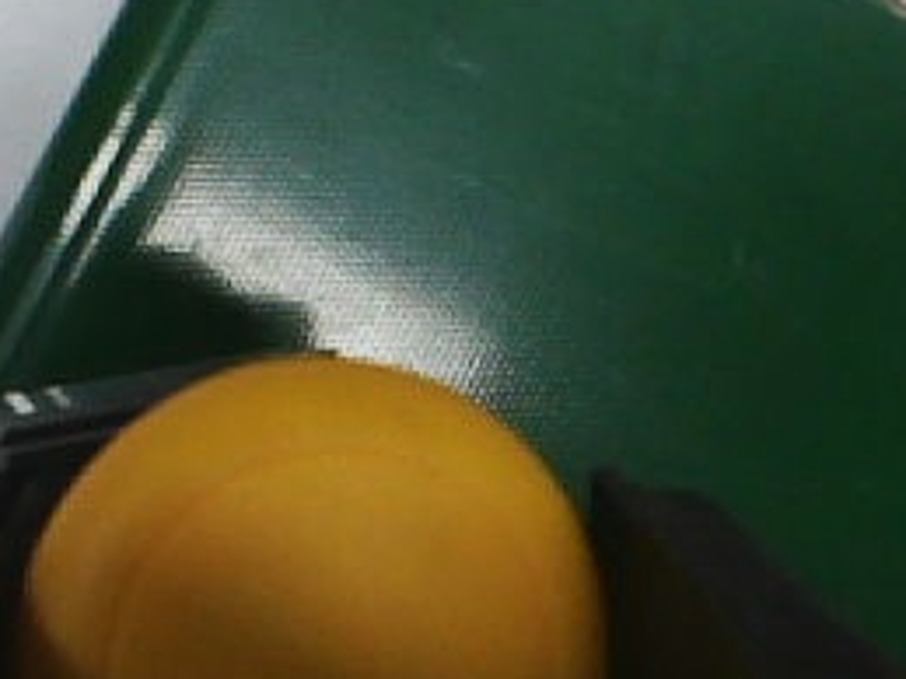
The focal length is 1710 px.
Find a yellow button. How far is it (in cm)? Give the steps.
Position in the image: (313, 656)
Opposite edges: (19, 672), (599, 672)
Span in pixels = 599 - 19 = 580 px
Actual span ≈ 3.7 cm
Distance from the camera = focal length * actual span / span in pixels = 1710 * 3.7 / 580 = 10.9 cm
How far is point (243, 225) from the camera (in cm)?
20.7
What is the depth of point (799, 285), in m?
0.217
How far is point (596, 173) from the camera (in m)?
0.213
